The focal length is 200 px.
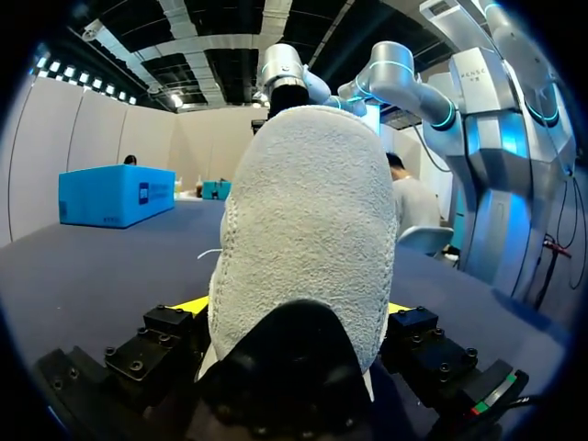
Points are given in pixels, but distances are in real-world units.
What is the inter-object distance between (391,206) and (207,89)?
5576mm

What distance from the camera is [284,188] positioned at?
0.058 metres

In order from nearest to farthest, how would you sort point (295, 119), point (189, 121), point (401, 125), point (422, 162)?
point (295, 119), point (189, 121), point (422, 162), point (401, 125)

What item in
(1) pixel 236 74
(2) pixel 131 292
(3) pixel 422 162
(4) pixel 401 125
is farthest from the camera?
(1) pixel 236 74

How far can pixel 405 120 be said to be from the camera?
3.118 m

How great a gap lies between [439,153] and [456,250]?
5.193ft

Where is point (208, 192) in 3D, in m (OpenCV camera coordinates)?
(-0.750, -0.290, 1.603)

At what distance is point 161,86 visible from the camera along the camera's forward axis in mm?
3181

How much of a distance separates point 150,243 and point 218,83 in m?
5.221

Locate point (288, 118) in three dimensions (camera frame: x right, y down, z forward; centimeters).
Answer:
(-0.2, -3.7, 6.2)

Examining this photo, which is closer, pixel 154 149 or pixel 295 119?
pixel 295 119

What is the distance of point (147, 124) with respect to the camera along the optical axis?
1726 mm

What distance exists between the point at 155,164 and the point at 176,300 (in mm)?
2659

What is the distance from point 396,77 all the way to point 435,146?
0.999ft

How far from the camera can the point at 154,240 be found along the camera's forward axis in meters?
0.280

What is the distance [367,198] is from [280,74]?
0.391 metres

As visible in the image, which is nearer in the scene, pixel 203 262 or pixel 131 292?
pixel 131 292

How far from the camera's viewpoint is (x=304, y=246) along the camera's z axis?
0.182 ft

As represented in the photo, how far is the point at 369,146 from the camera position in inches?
2.43

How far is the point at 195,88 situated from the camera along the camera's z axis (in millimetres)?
3765

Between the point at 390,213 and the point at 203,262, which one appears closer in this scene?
the point at 390,213

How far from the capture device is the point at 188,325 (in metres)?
0.064

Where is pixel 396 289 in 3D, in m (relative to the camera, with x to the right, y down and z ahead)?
(0.124, 0.077, 0.199)
